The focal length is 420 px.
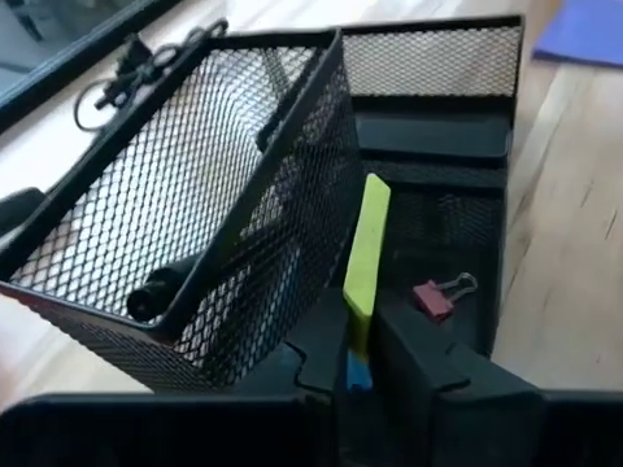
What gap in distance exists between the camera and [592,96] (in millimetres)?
225

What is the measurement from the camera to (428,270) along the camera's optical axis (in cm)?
17.6

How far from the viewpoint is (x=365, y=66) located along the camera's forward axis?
0.800 feet

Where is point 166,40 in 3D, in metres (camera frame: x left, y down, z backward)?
(0.144, -0.192, -0.423)

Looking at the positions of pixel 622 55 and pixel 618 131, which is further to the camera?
pixel 622 55

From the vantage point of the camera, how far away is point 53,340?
20.9 cm

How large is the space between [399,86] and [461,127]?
4.5 cm

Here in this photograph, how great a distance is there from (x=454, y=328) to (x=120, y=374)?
14.5 cm

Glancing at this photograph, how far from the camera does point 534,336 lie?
0.502 feet

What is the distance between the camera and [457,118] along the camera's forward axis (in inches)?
9.33

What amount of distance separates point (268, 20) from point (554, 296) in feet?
1.17

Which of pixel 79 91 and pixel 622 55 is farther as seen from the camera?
pixel 79 91

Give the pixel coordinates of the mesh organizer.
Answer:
(177,222)

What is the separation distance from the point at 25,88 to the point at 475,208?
41.9 cm

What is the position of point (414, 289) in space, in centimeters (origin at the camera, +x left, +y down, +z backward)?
(-4.2, 2.3, -16.9)

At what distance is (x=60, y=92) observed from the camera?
0.40 meters

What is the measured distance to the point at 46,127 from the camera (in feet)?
1.19

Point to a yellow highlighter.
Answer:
[362,260]

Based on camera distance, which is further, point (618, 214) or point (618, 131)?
point (618, 131)
